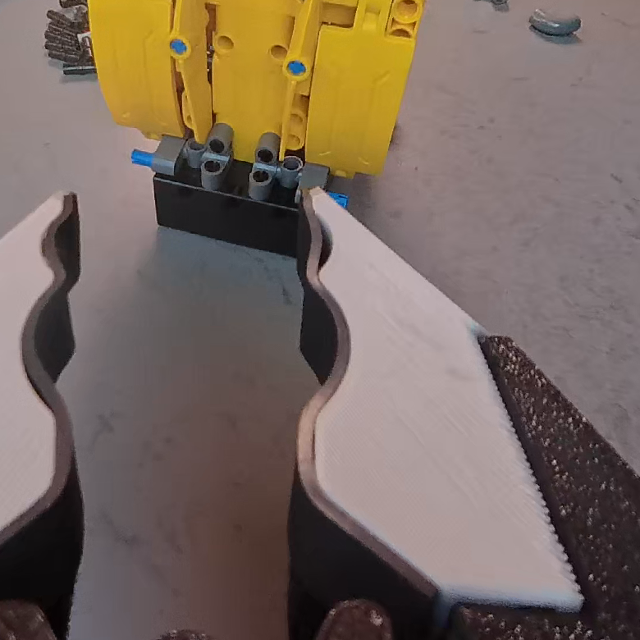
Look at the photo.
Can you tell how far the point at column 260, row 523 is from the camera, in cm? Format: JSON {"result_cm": 18.3}
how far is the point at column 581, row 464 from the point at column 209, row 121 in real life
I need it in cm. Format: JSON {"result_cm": 15.9}
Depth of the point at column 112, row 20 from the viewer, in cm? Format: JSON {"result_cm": 16.9}
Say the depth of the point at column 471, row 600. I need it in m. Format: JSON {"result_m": 0.069}
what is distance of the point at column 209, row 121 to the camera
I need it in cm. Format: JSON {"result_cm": 20.4}
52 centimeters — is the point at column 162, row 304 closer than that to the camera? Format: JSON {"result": true}
